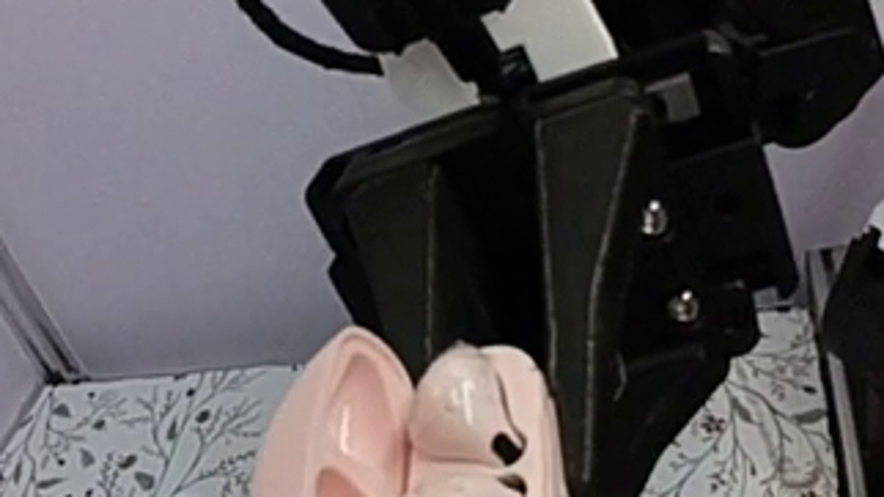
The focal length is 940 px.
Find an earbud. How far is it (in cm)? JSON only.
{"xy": [459, 399], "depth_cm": 12.8}
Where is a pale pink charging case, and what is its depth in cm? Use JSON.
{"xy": [336, 462], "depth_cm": 12.2}
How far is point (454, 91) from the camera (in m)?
0.200
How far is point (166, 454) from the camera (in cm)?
71.9
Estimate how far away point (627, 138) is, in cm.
16.7
